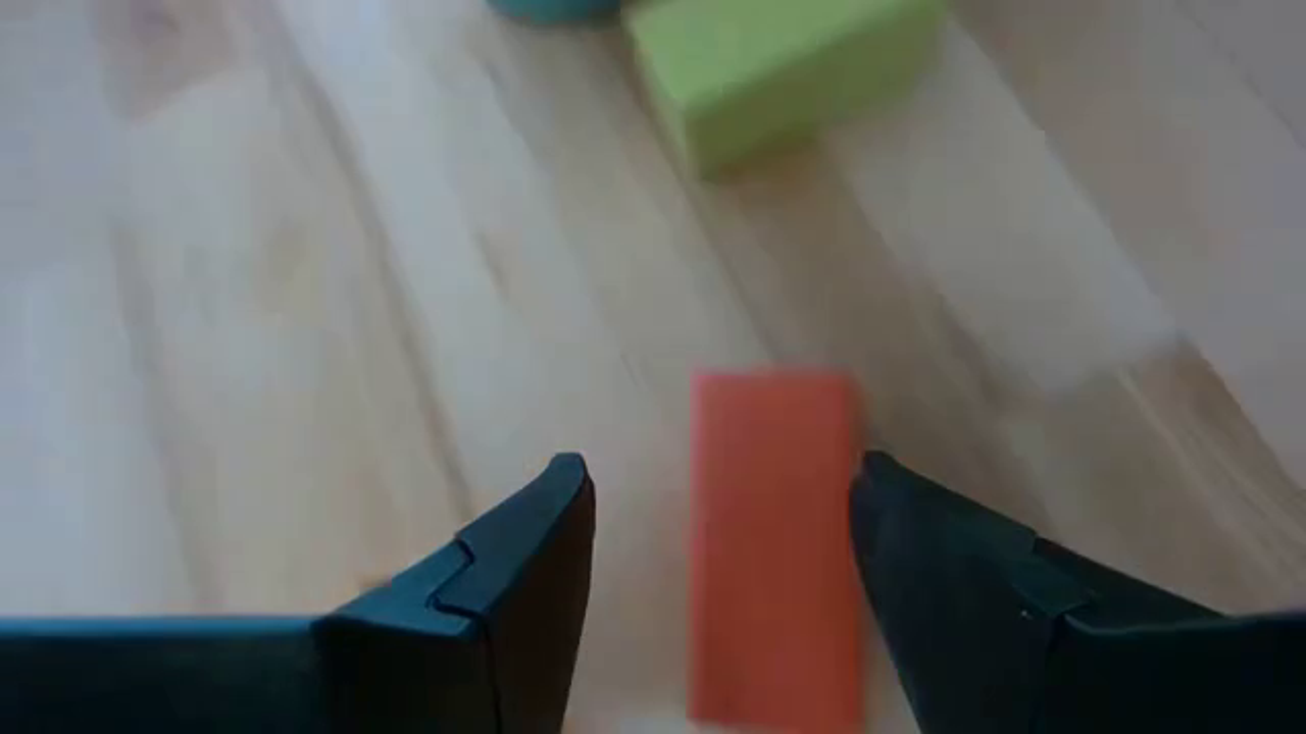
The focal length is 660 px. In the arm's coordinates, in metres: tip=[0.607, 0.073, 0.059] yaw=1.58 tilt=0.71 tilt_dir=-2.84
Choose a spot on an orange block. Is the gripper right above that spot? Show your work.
Orange block: pixel (774, 535)
Where the gripper would land: (729, 496)
Offset right in the picture ≈ 0.007 m
Offset up in the picture ≈ -0.007 m
Picture right, in the arm's axes = (cos(yaw), sin(yaw)) = (cos(1.58), sin(1.58)) = (-0.009, 1.000)
Picture up, in the arm's axes = (-sin(yaw), cos(yaw)) = (-1.000, -0.009)
Move = offset right × picture right + offset up × picture up = 0.007 × (-0.009, 1.000) + (-0.007) × (-1.000, -0.009) = (0.007, 0.007) m
Goal = tip + move = (0.607, 0.073) + (0.007, 0.007) = (0.614, 0.080) m
Length of the move = √(0.007² + 0.007²) = 0.010 m
Lined up (within 0.02 m)? 0.010 < 0.02, so yes
